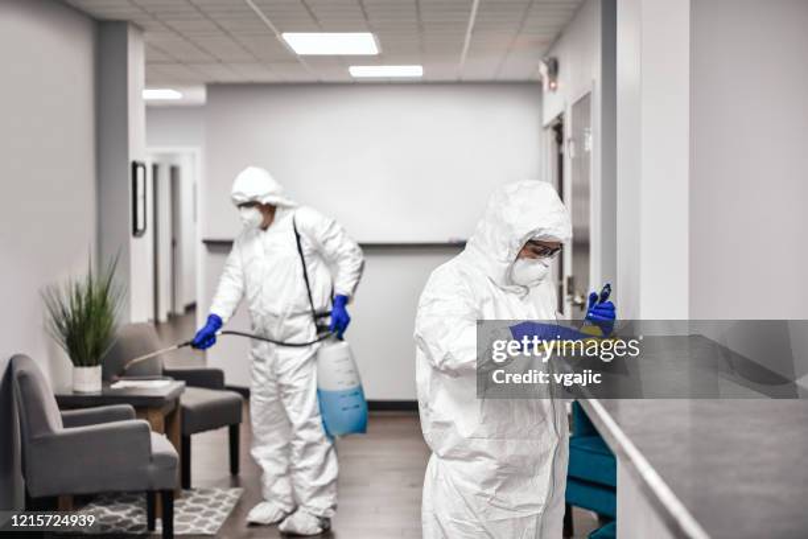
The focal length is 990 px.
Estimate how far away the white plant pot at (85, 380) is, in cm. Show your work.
Endpoints: (72, 378), (102, 378)
Real size ≈ 12.4 cm
Size in the image = 102 - 72 = 30 px
Distance from the camera = focal length · real size / size in the image = 990 · 12.4 / 30 = 409.2 cm
